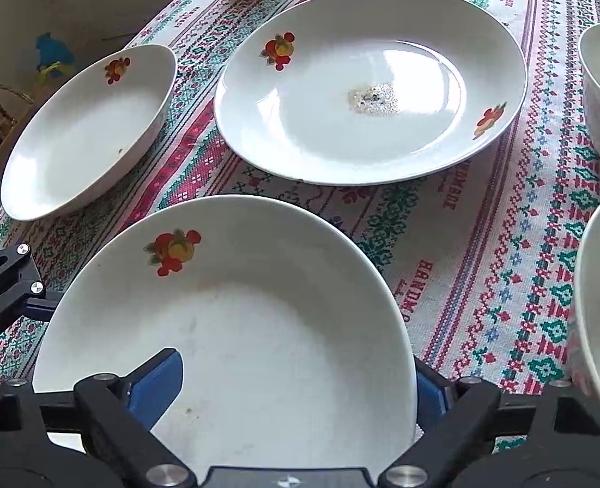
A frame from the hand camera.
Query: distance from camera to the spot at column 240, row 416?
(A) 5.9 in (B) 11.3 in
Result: (A)
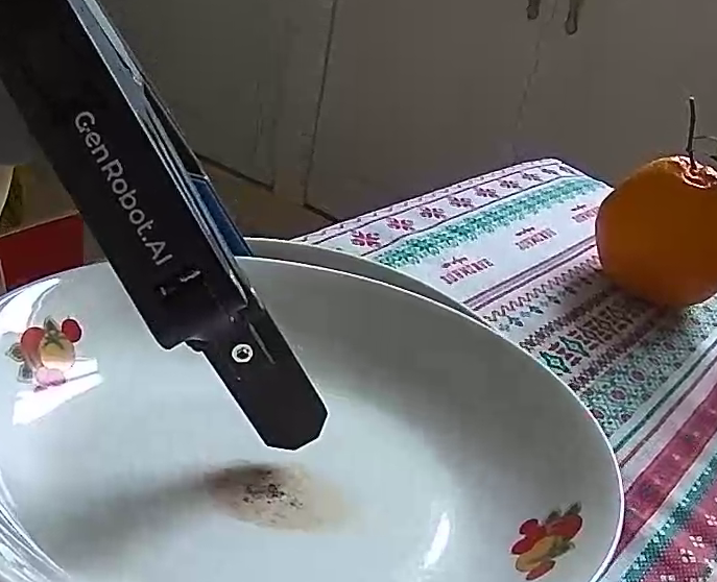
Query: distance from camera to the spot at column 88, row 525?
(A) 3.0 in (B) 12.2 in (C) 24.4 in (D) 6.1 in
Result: (D)
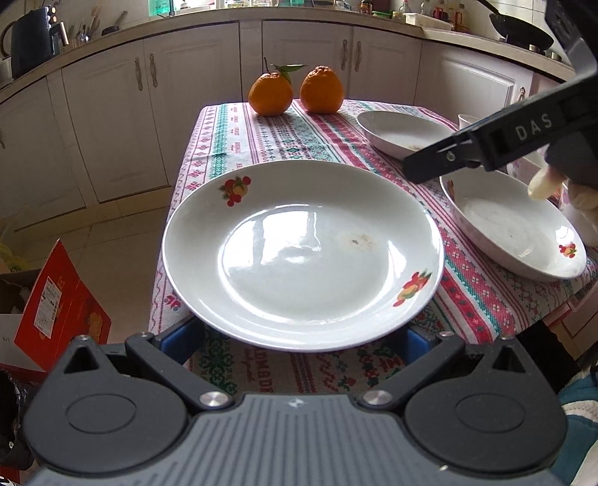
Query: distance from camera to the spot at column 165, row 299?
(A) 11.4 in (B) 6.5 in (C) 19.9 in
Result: (B)
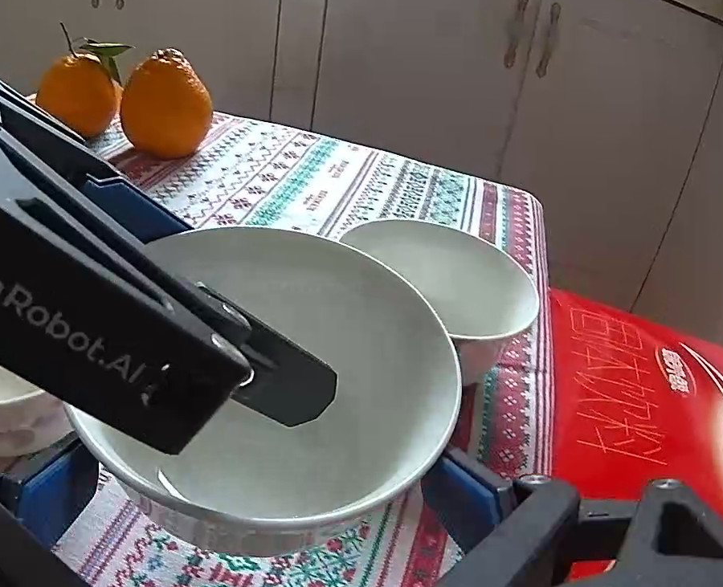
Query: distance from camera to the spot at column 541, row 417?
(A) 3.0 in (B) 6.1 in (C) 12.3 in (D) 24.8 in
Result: (C)
